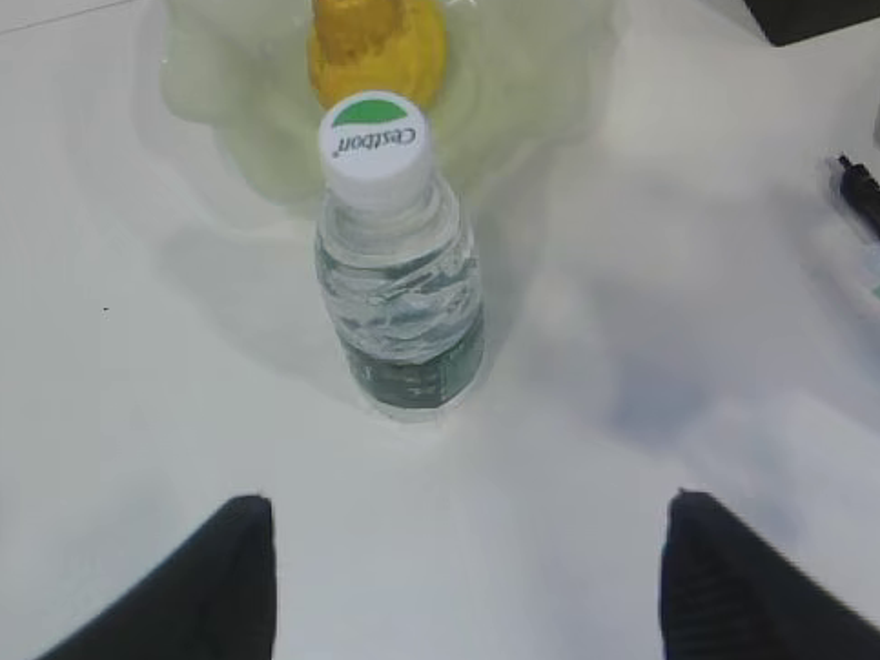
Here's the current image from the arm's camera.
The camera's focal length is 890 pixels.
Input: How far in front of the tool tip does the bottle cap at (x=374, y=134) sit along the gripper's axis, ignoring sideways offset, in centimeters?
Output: 15.0
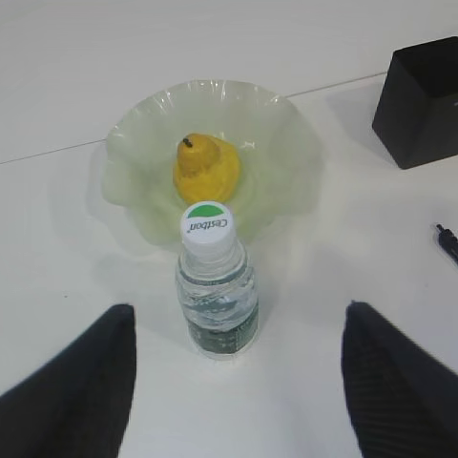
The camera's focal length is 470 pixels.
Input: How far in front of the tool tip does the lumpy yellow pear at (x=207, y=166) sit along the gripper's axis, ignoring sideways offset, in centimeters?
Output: 32.6
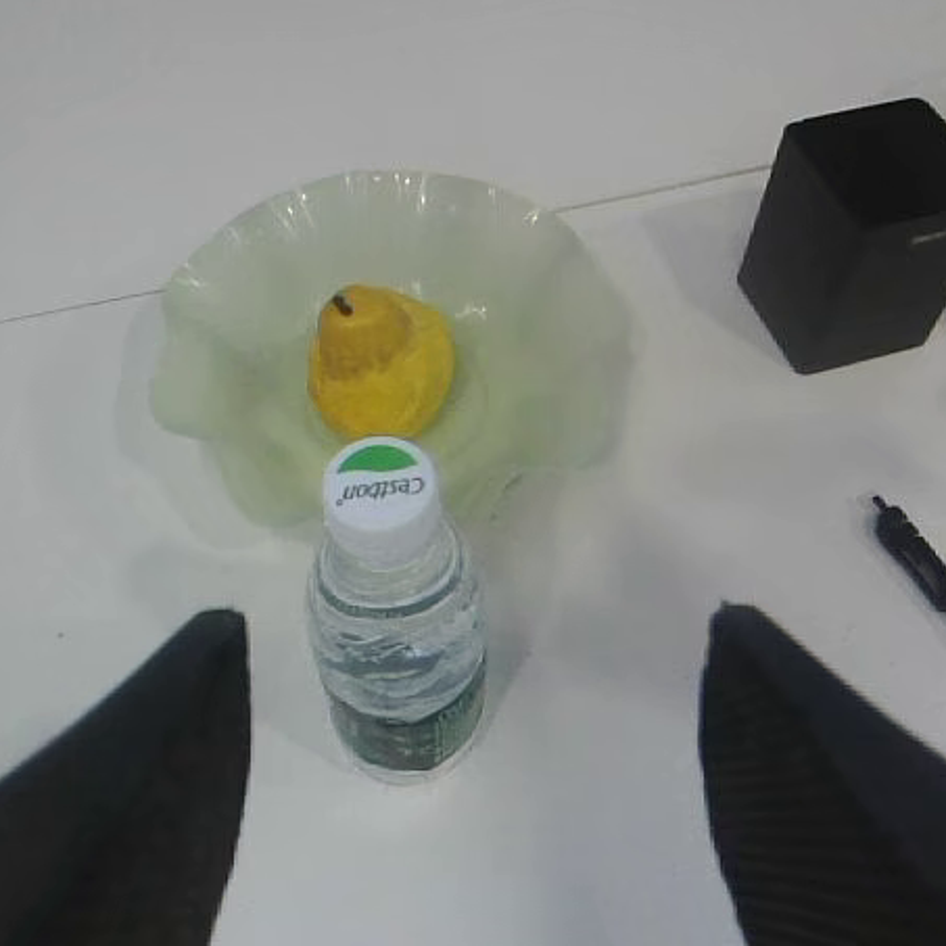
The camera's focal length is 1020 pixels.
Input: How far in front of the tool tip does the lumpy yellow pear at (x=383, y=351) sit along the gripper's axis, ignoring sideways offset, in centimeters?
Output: 32.1
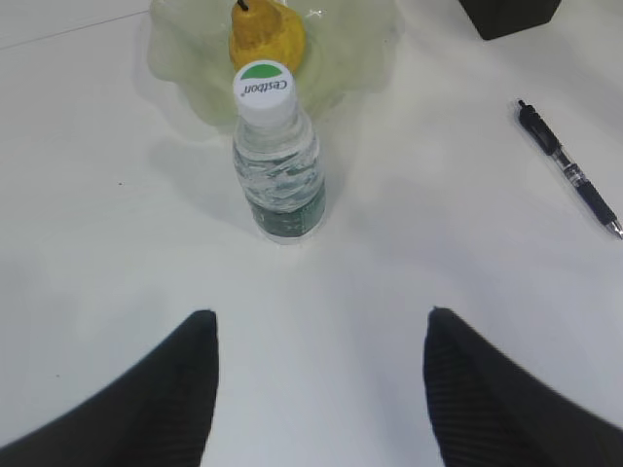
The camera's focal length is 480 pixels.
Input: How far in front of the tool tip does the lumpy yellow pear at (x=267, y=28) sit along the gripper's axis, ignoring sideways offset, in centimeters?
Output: 32.2
